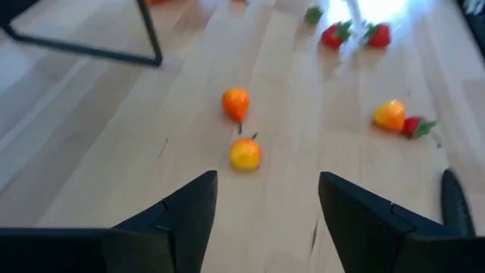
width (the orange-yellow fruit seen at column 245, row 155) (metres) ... 0.030
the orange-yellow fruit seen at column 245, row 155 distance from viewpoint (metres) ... 0.232
